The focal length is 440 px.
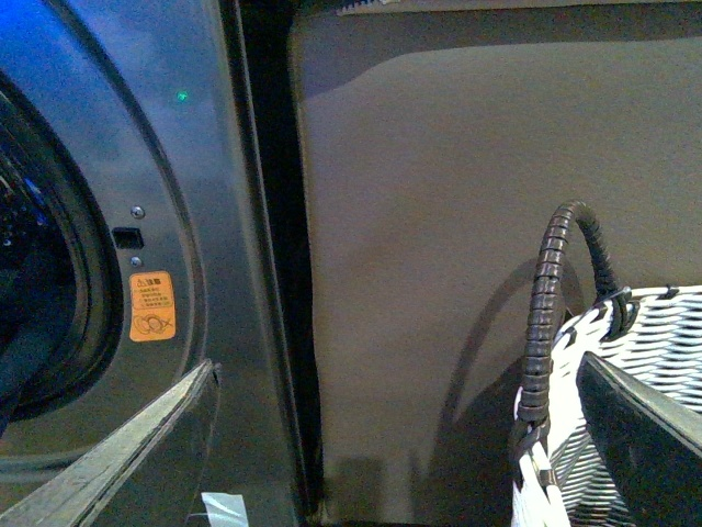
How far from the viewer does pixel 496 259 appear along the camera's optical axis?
294 millimetres

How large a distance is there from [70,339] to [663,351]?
43.6cm

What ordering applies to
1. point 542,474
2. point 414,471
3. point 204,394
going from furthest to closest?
point 414,471 → point 542,474 → point 204,394

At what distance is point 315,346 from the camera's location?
0.355 m

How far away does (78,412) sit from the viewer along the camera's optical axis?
14.74 inches

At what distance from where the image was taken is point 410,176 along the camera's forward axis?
0.273m

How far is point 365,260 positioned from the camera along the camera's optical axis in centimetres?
30.6

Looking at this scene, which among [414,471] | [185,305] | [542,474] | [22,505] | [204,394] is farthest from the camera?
[414,471]

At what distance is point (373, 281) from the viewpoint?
31.3 cm

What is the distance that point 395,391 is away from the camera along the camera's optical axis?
0.355m

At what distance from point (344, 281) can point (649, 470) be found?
24.7 centimetres

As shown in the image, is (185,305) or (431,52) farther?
(185,305)

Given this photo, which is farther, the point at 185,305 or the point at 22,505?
the point at 185,305

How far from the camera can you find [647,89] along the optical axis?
240mm

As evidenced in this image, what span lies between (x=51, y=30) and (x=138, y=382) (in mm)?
249

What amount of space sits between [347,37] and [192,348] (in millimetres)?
238

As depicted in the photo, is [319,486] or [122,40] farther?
[319,486]

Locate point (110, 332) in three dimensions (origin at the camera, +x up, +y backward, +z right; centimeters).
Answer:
(-4.9, -33.3, -18.5)

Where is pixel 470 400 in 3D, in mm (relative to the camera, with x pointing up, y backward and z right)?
(-106, -351, 96)

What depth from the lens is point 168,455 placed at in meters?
0.079

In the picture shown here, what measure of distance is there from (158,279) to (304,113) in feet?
0.495

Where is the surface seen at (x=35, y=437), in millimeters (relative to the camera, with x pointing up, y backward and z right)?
(-154, -394, -288)

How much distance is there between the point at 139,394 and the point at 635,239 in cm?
38.5
